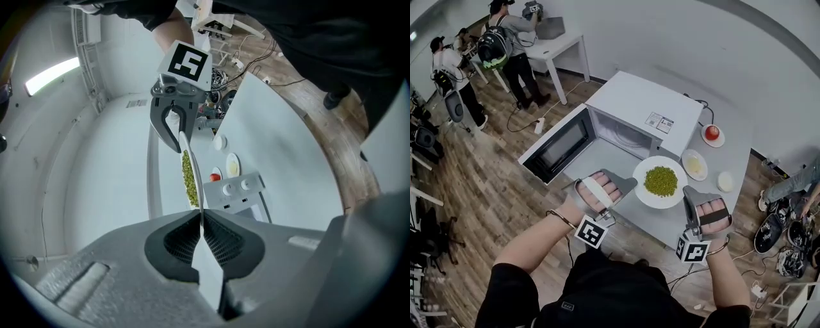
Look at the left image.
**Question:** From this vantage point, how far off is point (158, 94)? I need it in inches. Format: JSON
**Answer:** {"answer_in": 5.7}

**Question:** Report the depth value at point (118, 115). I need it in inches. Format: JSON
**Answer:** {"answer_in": 67.5}

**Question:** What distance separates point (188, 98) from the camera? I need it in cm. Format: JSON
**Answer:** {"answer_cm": 17.2}

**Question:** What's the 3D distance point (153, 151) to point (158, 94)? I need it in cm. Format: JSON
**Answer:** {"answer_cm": 166.3}

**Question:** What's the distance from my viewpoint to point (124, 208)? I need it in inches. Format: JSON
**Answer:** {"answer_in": 37.7}

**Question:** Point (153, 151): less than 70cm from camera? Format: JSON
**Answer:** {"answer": false}

